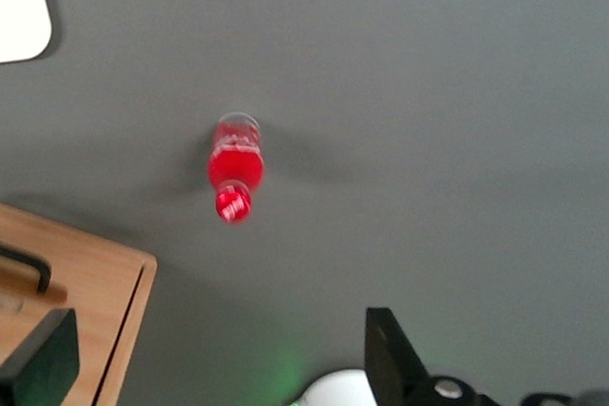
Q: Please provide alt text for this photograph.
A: A bottle stands on a plain grey surface, with part of a wooden object and black gripper parts at the edges.
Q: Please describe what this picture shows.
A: The picture shows a view from above of a red-capped bottle on a grey surface, with a wooden item bearing a black handle at the lower left, dark gripper parts along the bottom, and partly visible white objects at the edges.
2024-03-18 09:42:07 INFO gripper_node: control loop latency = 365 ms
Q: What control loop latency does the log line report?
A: 365 ms
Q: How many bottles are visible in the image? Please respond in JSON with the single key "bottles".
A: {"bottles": 1}
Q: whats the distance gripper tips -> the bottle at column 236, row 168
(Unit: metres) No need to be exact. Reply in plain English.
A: Close to 0.28 m.
